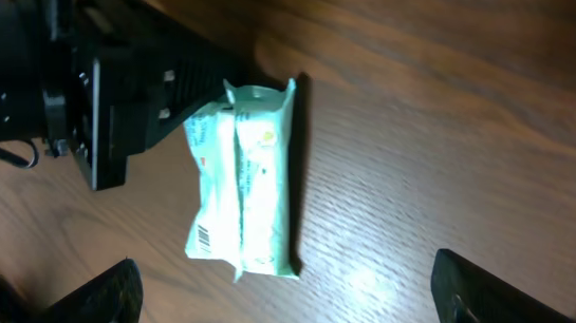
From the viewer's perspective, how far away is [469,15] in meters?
0.156

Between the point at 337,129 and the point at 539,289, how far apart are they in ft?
0.402

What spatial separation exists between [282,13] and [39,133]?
0.455 feet

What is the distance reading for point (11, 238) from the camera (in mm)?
425

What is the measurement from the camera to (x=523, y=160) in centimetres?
15.5

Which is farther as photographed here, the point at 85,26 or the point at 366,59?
the point at 366,59

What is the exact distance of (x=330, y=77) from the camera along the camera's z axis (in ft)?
0.629

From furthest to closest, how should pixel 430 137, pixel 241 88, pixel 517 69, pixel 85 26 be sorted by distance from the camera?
1. pixel 241 88
2. pixel 430 137
3. pixel 517 69
4. pixel 85 26

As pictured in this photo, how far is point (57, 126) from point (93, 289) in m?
0.090

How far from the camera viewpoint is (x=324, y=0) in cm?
18.6

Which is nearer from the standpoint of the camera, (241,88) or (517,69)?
(517,69)

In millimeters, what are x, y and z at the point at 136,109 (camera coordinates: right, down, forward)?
(-60, -21, 134)

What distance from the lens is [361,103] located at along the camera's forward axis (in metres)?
0.186

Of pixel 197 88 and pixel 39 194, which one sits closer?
pixel 197 88

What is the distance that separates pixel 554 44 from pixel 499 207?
0.242 ft

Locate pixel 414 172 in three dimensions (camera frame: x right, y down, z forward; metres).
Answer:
(0.066, 0.006, 0.179)

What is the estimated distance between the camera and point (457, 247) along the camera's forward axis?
175 millimetres

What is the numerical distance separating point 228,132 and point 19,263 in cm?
40.8

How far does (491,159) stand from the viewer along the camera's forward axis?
0.161 meters

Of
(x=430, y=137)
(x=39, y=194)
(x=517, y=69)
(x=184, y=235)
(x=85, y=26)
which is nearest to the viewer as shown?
(x=85, y=26)

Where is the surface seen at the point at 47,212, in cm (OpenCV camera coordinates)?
(-26.6, 5.7, 37.0)

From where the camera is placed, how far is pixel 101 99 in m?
0.119

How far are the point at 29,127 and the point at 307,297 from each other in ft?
0.586
